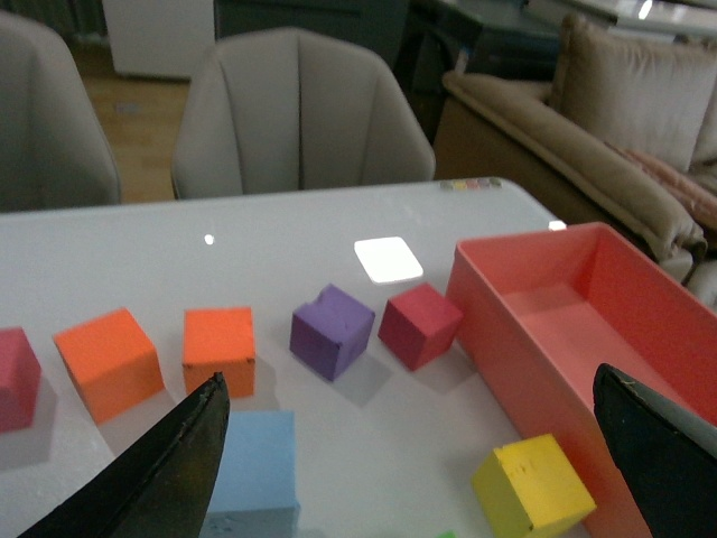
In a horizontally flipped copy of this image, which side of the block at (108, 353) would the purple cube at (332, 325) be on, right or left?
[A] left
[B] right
A
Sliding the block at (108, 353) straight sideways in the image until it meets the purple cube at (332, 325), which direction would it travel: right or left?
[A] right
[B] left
A
